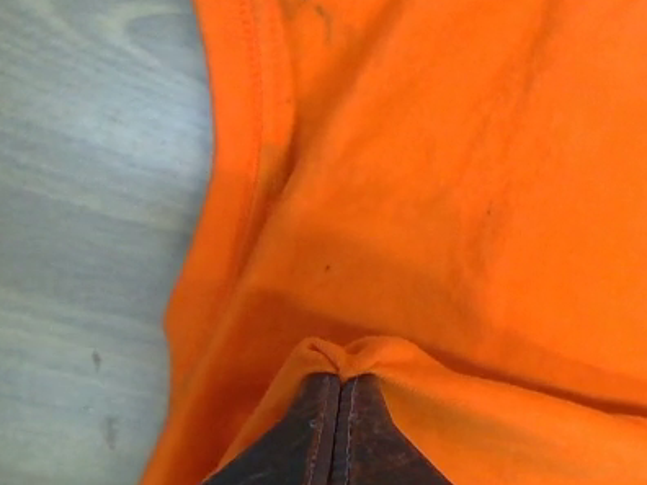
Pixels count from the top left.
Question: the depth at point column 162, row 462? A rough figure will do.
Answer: It's 211 mm away.

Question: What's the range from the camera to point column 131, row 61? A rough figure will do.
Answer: About 209 mm.

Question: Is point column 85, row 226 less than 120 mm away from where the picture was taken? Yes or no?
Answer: No.

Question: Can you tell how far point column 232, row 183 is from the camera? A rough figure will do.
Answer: Close to 209 mm.

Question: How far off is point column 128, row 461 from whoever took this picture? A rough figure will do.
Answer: Looks like 219 mm.

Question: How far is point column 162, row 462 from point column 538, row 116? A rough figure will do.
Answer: 175 mm or so.

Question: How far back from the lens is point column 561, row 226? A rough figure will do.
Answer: About 228 mm from the camera.

